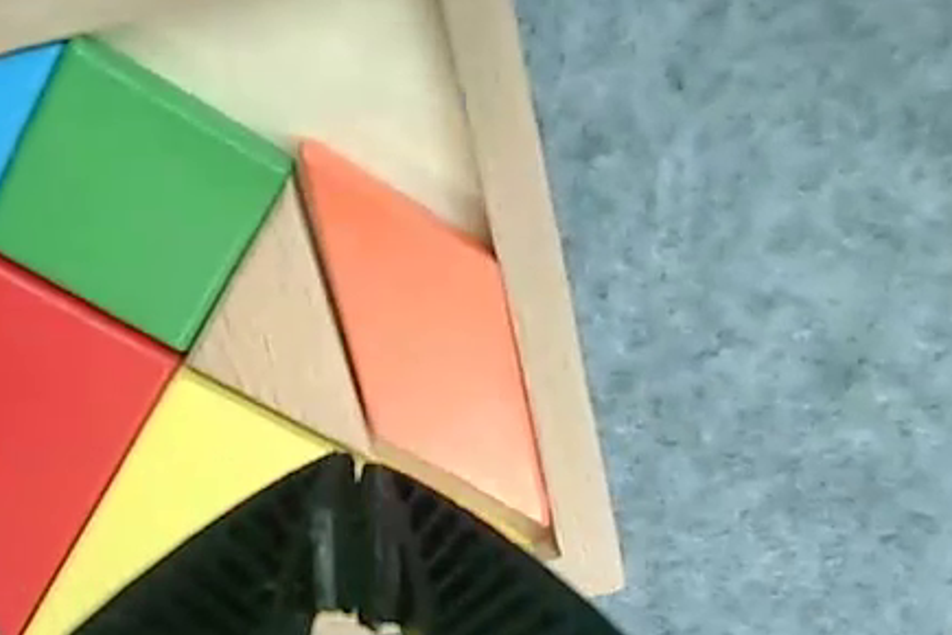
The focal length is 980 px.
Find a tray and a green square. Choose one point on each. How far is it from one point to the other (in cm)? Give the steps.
Tray: pixel (526, 220), depth ~ 14.9 cm
Green square: pixel (130, 193), depth ~ 14.5 cm
Gap across the image ~ 5.9 cm
Depth gap = 14.9 - 14.5 = 0.4 cm
Distance = sqrt(gap across the image**2 + depth gap**2) = sqrt(5.9**2 + 0.4**2) = 5.9 cm
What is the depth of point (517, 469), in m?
0.165
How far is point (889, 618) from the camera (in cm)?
18.4
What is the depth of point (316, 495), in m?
0.115
